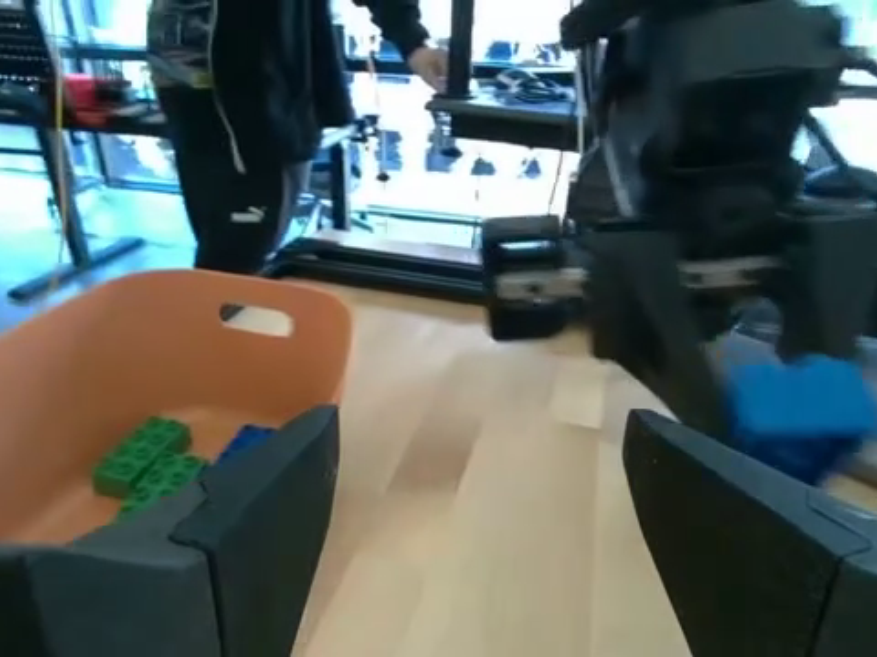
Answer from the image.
<question>From the wrist camera view, is the green studded block located at [161, 438] on the gripper's left side?
a) Yes
b) No</question>
<answer>a</answer>
<question>How far should the fingers shift up or down, in the wrist frame, to be in line with the green studded block located at [161, 438]?
a) 15 centimeters up
b) 15 centimeters down</question>
<answer>b</answer>
<question>How far ahead of your fingertips is the green studded block located at [161, 438], counting only the way the gripper faces?
a) 25 centimeters
b) 37 centimeters</question>
<answer>a</answer>
